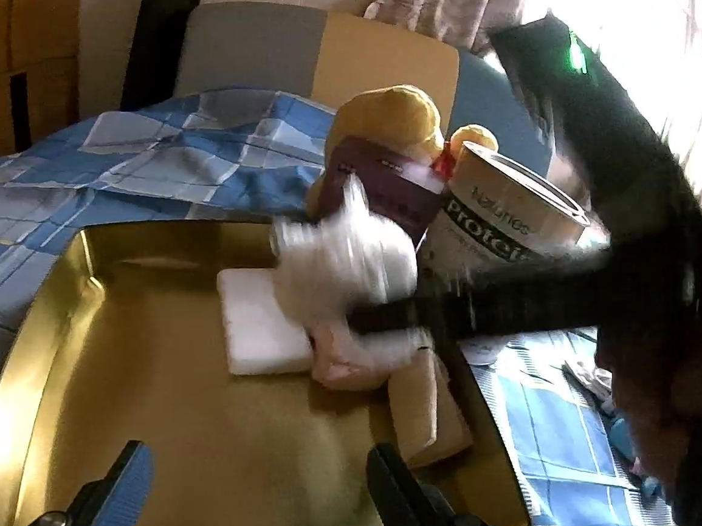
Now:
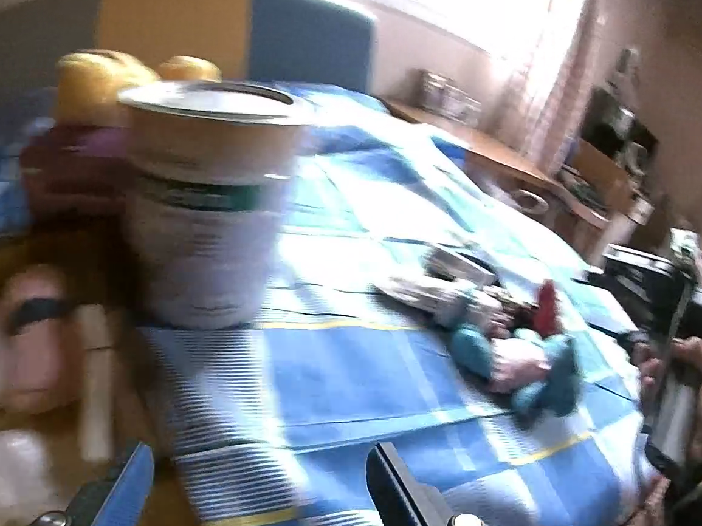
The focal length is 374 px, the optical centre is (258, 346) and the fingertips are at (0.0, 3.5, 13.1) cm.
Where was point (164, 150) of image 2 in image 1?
[505, 209]
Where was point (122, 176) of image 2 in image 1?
[431, 210]
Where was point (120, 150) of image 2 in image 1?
[432, 186]
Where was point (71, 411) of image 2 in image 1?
[373, 395]
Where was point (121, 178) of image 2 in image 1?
[429, 211]
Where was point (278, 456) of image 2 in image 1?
[518, 474]
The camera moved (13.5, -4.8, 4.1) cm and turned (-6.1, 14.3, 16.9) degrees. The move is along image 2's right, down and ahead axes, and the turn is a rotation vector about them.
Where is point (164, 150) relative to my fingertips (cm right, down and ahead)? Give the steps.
Same point in image 1: (505, 209)
Lens distortion: too large to triangulate
Depth ≈ 18.6 cm
Right of the camera ≈ -5.3 cm
Down from the camera ≈ -11.1 cm
Offset = (right, down, depth) - fingertips = (-5.3, -11.1, 18.6) - (0.0, 3.5, 13.1) = (-5.3, -14.6, 5.5) cm
Between the fingers? no
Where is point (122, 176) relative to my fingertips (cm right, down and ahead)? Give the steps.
Same point in image 1: (431, 210)
Lens distortion: too large to triangulate
Depth ≈ 24.8 cm
Right of the camera ≈ -10.2 cm
Down from the camera ≈ -12.9 cm
Offset = (right, down, depth) - fingertips = (-10.2, -12.9, 24.8) - (0.0, 3.5, 13.1) = (-10.2, -16.4, 11.7) cm
Between the fingers? no
